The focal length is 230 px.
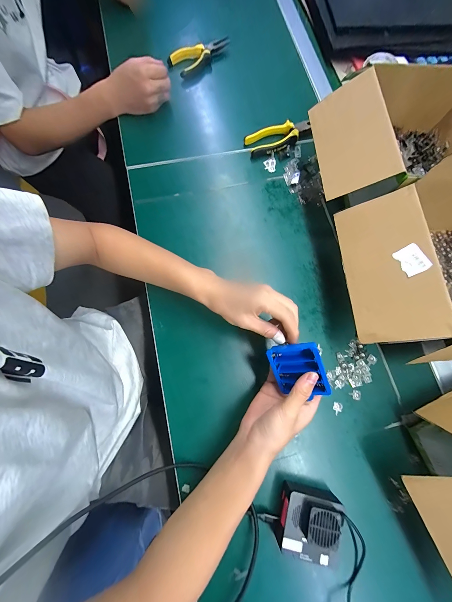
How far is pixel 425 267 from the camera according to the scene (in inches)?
11.71

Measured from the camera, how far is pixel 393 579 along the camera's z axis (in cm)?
32.1

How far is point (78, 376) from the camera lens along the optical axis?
0.284 metres

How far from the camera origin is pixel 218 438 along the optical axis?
348 mm

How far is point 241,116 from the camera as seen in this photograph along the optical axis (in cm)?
57.3

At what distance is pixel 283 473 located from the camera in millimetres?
348

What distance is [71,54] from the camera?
2.116 ft

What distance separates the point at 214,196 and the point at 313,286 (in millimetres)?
255

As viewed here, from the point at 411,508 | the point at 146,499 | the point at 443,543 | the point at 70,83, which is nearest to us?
the point at 443,543

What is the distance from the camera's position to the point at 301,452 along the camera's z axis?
0.353 metres

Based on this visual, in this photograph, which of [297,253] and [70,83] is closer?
[297,253]

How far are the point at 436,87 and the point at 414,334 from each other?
18.06 inches

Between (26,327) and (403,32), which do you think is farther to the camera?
(403,32)

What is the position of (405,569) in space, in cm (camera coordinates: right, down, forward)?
(25.2, 37.8, 32.4)

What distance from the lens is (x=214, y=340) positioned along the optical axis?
37.5 centimetres

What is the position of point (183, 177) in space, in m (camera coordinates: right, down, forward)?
(-0.083, -0.240, 0.448)

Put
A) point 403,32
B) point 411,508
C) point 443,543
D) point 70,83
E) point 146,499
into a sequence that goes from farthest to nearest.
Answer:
point 70,83
point 403,32
point 146,499
point 411,508
point 443,543

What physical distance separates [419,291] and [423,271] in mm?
26

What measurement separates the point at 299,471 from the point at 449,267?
1.501ft

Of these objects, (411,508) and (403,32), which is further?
(403,32)

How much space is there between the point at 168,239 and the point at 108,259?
0.112 m

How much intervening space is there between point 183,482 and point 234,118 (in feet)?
2.485

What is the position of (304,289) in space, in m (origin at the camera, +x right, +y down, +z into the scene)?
(0.143, -0.021, 0.419)
